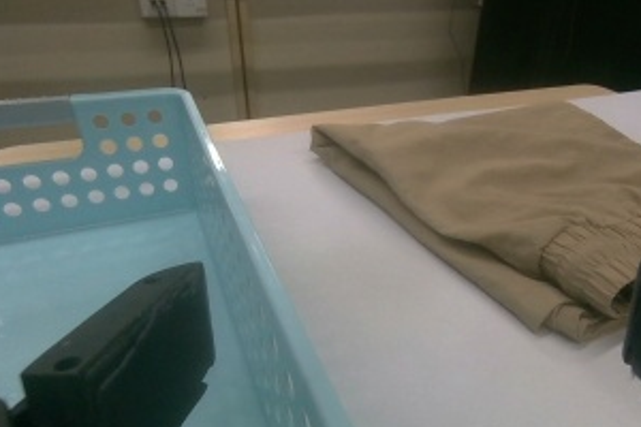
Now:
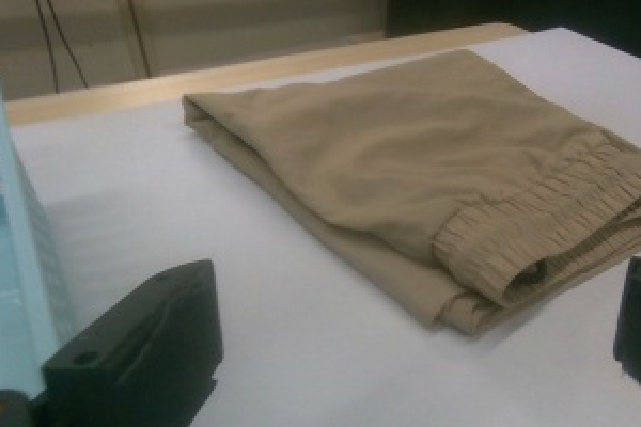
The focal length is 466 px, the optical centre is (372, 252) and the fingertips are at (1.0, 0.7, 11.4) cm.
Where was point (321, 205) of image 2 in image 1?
[435, 219]
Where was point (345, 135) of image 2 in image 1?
[454, 164]
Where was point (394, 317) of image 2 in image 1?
[501, 320]
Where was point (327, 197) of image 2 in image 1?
[441, 213]
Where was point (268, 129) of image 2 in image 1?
[388, 153]
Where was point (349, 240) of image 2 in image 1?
[459, 251]
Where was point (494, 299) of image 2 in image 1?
[602, 309]
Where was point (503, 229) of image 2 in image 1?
[610, 246]
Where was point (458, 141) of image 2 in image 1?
[558, 177]
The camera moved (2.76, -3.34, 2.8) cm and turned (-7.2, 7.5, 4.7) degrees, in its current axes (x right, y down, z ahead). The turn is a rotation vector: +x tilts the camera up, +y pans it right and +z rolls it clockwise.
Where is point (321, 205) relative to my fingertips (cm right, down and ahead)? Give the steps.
Same point in image 1: (435, 219)
Lens distortion: small
Without the rotation = (435, 219) rotated by (7.2, -7.5, -4.7) degrees = (369, 157)
Parallax in x = 369 − 321 = 48 px
Pixels from centre = 369 − 372 = -3 px
Depth = (focal length × move right − pixels from centre × move ahead) ÷ parallax = (466 × 2.76 − (-3) × 2.8) ÷ 48 = (1286.16 − (-8.4)) ÷ 48 = 1294.56 ÷ 48 = 27.0 cm
Right of the camera = (x − centre x) × depth ÷ focal length = (321 − 372) × 27.0 ÷ 466 = -3.0 cm
Down from the camera = (y − centre y) × depth ÷ focal length = (205 − 252) × 27.0 ÷ 466 = -2.7 cm
From the fingertips = (right, down, depth) − fingertips = (-3.0, -2.7, 27.0) − (1.0, 0.7, 11.4) = (-4.0, -3.4, 15.6) cm
Between the fingers? no
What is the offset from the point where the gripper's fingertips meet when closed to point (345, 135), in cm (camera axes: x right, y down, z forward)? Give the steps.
Same point in image 1: (454, 164)
Lens distortion: small
Without the rotation = (454, 164) rotated by (7.2, -7.5, -4.7) degrees = (384, 99)
Parallax in x = 384 − 345 = 39 px
Pixels from centre = 384 − 372 = 12 px
Depth = (focal length × move right − pixels from centre × move ahead) ÷ parallax = (466 × 2.76 − 12 × 2.8) ÷ 39 = (1286.16 − 33.6) ÷ 39 = 1252.56 ÷ 39 = 32.1 cm
Right of the camera = (x − centre x) × depth ÷ focal length = (345 − 372) × 32.1 ÷ 466 = -1.9 cm
Down from the camera = (y − centre y) × depth ÷ focal length = (135 − 252) × 32.1 ÷ 466 = -8.1 cm
From the fingertips = (right, down, depth) − fingertips = (-1.9, -8.1, 32.1) − (1.0, 0.7, 11.4) = (-2.9, -8.8, 20.7) cm
Between the fingers? no
